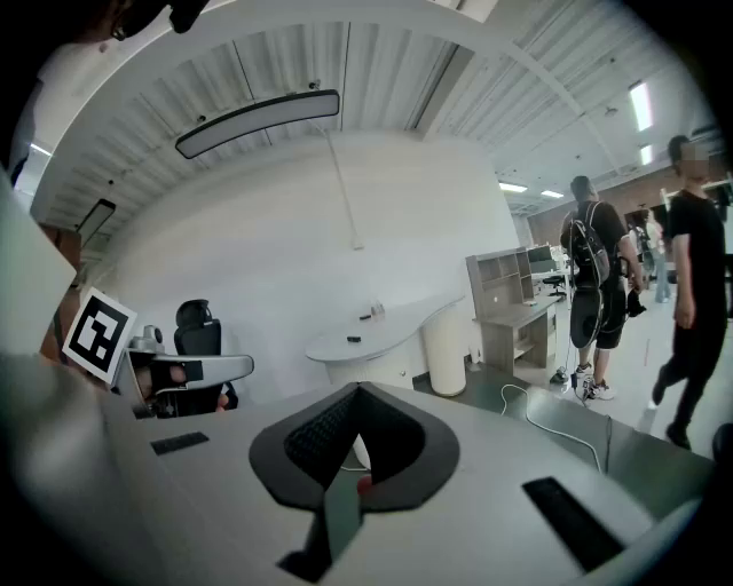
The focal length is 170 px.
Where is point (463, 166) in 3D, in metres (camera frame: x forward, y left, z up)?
(1.526, -1.113, 1.468)

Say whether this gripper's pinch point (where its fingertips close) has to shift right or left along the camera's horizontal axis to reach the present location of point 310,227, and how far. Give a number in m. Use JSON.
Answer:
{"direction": "left", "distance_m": 0.418}

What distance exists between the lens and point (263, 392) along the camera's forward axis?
3.967 feet

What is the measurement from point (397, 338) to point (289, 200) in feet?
4.444

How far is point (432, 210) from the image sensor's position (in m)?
1.444

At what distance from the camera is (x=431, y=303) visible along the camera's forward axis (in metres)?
1.134

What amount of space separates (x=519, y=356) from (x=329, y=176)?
2493mm

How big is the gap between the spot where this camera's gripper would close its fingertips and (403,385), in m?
0.678

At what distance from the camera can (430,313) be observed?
87.5 centimetres

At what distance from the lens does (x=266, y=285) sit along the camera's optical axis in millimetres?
1224

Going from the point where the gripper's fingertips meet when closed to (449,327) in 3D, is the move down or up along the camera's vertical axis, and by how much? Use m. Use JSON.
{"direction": "down", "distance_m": 0.166}

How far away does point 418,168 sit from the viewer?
56.42 inches

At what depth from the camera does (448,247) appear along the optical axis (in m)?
1.463

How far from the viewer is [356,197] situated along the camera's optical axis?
1.339m

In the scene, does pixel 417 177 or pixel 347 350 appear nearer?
pixel 347 350

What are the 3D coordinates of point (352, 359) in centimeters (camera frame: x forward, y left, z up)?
(53.1, 4.0, -20.4)

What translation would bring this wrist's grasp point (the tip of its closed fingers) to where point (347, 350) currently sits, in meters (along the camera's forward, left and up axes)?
(0.509, 0.056, -0.148)

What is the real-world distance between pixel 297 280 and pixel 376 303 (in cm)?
62.5

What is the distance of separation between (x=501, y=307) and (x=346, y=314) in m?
1.618

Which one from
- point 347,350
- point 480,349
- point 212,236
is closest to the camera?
point 347,350

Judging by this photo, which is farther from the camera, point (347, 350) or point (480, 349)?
point (480, 349)

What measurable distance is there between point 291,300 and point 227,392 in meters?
0.820

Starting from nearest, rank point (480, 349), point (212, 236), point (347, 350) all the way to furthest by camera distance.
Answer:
point (347, 350)
point (212, 236)
point (480, 349)

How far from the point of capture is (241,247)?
118.9 cm

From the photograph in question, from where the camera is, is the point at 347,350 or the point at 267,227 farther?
the point at 267,227

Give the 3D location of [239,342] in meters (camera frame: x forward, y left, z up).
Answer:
(1.186, 0.998, -0.374)

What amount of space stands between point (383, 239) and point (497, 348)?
1.405m
